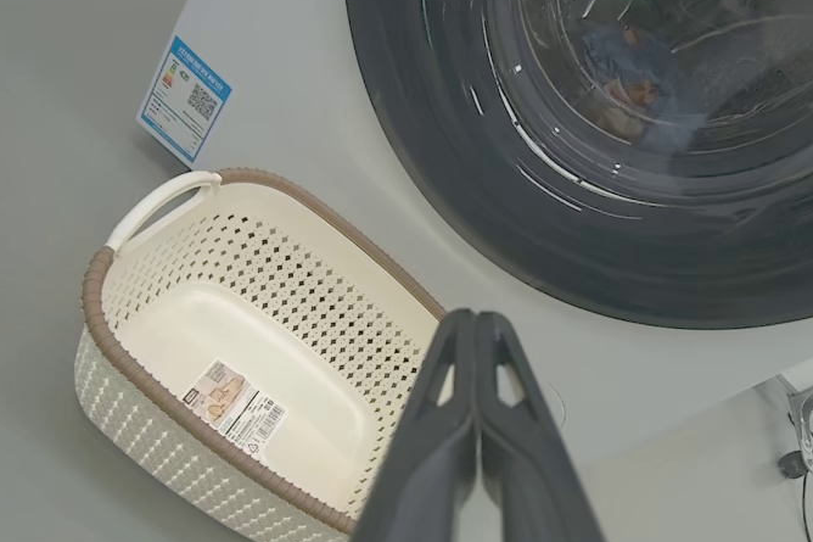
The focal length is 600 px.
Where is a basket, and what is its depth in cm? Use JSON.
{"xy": [170, 283], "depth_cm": 51.0}
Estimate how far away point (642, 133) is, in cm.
46.0
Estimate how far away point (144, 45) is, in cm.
67.6
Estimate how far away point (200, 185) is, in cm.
42.3
